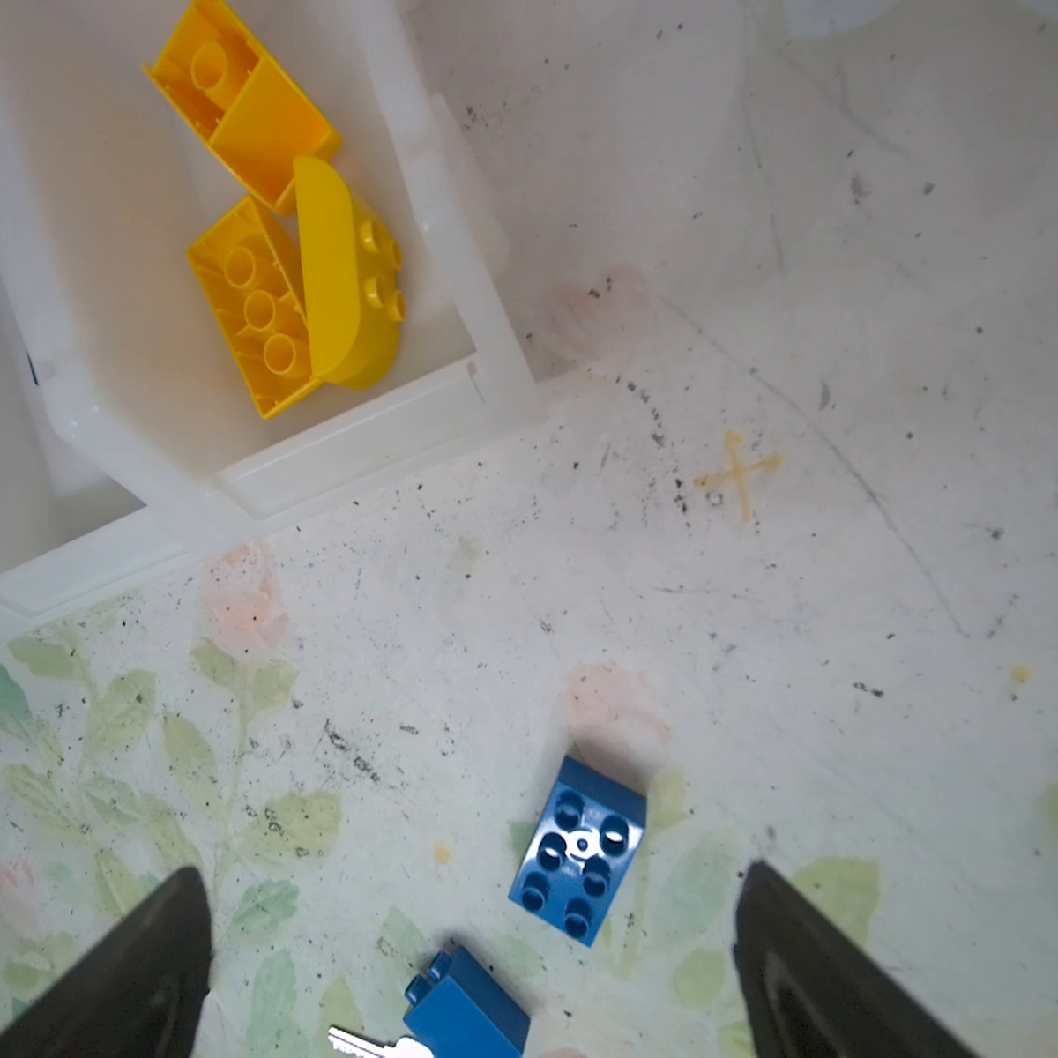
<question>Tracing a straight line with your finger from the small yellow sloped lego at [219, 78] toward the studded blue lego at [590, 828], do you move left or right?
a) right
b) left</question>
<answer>a)</answer>
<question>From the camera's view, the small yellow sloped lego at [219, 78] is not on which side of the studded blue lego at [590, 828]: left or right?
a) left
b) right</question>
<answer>b)</answer>
